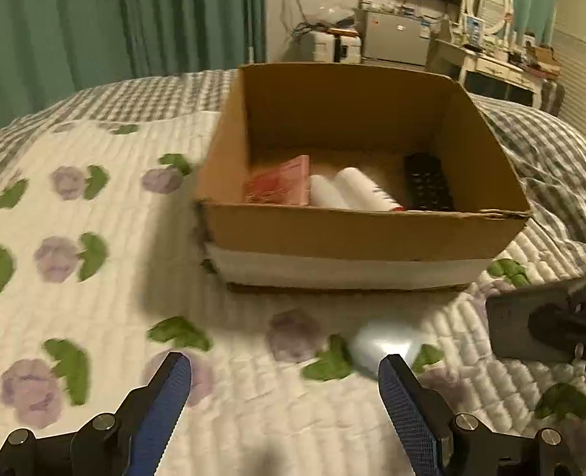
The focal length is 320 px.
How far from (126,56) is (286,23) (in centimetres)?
107.9

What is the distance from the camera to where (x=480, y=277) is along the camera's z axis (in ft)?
0.839

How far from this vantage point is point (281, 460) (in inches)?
5.94

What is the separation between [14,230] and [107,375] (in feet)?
0.496

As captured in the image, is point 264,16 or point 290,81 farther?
point 264,16

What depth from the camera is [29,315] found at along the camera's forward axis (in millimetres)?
159

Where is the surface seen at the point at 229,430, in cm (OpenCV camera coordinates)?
(-3.8, 11.4, 16.4)

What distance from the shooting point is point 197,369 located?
195 millimetres

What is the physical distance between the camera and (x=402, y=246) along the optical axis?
0.633ft

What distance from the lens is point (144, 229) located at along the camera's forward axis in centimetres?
27.0

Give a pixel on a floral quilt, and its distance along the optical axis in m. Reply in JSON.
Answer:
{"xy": [35, 258], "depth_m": 0.193}

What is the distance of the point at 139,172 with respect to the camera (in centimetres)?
31.8

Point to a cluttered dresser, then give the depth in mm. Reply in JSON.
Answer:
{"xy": [493, 62], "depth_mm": 1485}

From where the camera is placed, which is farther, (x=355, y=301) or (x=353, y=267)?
(x=355, y=301)

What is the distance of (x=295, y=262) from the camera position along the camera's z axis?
21.1cm

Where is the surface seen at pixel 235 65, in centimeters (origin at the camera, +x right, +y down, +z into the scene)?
(-38.1, -119.8, 195.4)

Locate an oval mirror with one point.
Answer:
(493, 3)

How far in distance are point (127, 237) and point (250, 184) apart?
13.0cm

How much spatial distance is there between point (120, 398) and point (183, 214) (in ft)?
0.597

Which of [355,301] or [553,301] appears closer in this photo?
[553,301]
